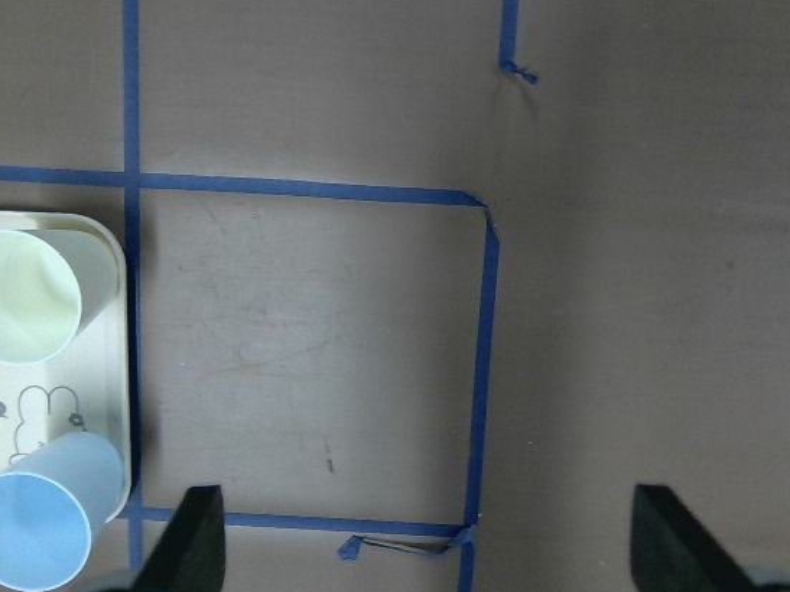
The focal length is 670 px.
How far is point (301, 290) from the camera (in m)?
0.453
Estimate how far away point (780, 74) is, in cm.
42.9
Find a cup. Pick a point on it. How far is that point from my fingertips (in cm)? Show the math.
Where the fingertips would meet: pixel (433, 498), depth ≈ 16.0 cm
Cup: pixel (33, 521), depth ≈ 44.0 cm
Ahead = object depth − fingertip depth = 44.0 − 16.0 = 28.0 cm
Right of the fingertips ≈ -24.2 cm
Down from the fingertips ≈ 11.6 cm
Total distance = √(ahead² + right² + down²) = √(28.0² + (-24.2)² + 11.6²) = 38.8 cm
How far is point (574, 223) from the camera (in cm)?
44.4
